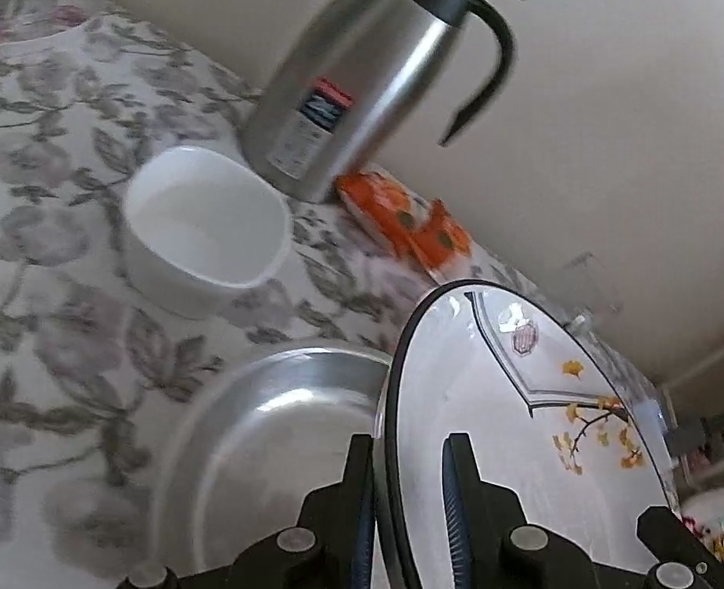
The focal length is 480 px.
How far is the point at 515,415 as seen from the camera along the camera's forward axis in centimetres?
18.5

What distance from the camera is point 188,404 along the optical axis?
10.83 inches

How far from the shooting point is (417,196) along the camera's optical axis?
602 millimetres

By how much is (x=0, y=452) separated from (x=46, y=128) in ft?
0.85

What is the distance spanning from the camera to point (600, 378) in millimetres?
209

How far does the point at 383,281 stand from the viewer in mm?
448

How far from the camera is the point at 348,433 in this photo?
0.28m

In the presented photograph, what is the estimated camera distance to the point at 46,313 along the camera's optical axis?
24.8 cm

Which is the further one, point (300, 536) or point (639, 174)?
point (639, 174)

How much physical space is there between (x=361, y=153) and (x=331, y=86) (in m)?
0.08

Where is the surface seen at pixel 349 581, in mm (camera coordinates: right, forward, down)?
(-3, 71, 48)

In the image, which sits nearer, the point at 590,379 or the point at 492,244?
the point at 590,379

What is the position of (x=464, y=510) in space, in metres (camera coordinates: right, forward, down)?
(0.020, 0.090, 0.044)

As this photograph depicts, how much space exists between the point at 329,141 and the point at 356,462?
1.116ft

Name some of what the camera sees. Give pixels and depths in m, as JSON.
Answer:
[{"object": "white bowl", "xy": [207, 230], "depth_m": 0.357}, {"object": "steel tray", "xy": [266, 444], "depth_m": 0.254}, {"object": "orange packet", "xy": [407, 222], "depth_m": 0.469}, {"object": "steel thermos jug", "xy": [375, 62], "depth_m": 0.354}]

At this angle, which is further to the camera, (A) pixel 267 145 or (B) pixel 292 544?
(A) pixel 267 145

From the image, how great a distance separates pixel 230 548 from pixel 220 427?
0.06 m

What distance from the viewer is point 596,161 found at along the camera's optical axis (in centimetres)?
54.7
